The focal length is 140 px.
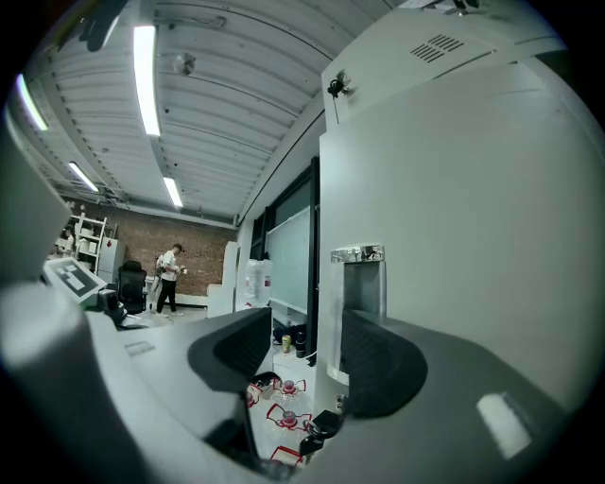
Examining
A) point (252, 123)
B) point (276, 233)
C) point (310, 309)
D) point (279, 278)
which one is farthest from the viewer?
point (276, 233)

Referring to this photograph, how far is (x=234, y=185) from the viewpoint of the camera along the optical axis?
269.7cm

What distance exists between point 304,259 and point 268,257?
1.26 m

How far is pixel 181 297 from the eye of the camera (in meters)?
3.04

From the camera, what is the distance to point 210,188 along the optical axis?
106.93 inches

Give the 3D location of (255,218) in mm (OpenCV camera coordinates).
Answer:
(-1346, -588, 3774)

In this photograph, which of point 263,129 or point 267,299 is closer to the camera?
point 267,299

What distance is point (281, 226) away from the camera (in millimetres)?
2405

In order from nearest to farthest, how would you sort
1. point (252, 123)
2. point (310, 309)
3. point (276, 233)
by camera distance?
point (310, 309) < point (252, 123) < point (276, 233)

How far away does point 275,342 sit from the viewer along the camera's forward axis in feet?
4.53

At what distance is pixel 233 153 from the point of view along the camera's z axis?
1.85 m

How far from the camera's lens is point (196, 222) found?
3.72 m

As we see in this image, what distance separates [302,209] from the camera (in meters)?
1.99

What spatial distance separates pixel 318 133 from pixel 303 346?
7.172 ft

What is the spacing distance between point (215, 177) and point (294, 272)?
92.92 inches

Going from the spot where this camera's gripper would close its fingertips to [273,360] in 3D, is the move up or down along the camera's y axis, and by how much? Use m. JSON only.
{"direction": "down", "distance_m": 1.111}

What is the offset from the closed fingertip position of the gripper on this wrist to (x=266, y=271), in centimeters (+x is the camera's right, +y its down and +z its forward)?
(-36.9, 25.5, 123.7)

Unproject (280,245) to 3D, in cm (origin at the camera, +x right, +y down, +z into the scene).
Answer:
(-39.8, 8.3, 229.7)

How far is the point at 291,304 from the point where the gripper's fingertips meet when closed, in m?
1.79

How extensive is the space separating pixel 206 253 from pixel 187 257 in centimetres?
57.6

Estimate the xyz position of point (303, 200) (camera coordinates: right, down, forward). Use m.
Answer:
(-0.011, -0.561, 1.987)

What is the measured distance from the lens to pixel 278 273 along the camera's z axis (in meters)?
2.20

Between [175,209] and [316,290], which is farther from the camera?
[175,209]

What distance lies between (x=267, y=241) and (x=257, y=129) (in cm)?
200.0

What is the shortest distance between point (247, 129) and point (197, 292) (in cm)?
417.4

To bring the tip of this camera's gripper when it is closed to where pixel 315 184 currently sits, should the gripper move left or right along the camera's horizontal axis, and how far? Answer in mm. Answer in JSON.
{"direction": "right", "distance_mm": 124}

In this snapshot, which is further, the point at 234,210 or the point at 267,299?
the point at 234,210
